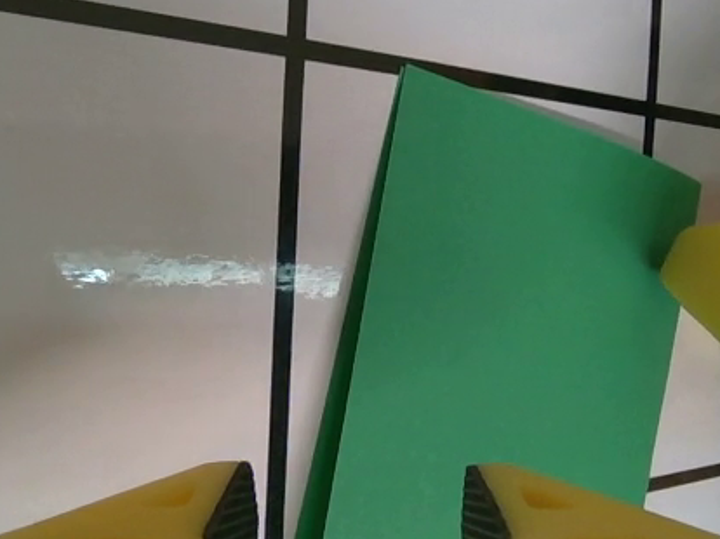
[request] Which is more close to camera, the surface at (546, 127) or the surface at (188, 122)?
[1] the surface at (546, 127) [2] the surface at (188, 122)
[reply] 2
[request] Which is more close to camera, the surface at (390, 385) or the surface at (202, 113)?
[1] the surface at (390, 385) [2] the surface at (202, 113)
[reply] 2
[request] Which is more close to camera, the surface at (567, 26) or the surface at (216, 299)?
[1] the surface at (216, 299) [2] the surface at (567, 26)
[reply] 1
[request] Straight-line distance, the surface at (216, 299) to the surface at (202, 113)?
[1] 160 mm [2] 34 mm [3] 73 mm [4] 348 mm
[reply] 2
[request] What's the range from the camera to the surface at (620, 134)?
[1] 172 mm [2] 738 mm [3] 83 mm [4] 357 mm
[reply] 1
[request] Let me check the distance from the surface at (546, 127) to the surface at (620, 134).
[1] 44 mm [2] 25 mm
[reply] 2
